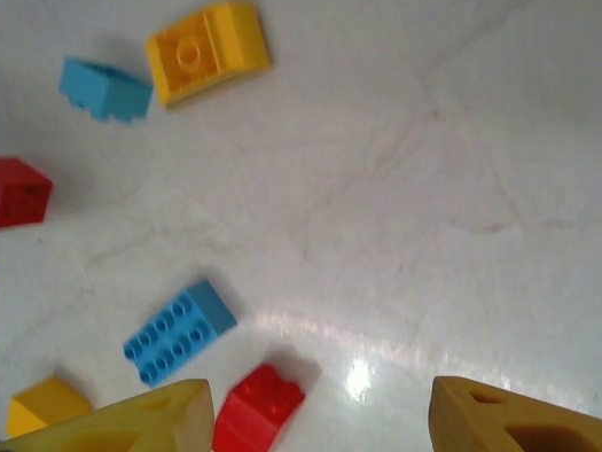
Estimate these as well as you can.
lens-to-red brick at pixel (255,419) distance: 21.6 centimetres
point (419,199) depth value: 19.9 centimetres
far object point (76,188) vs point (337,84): point (76,188)
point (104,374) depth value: 30.2 centimetres
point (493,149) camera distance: 18.4 centimetres
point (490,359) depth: 19.6 centimetres
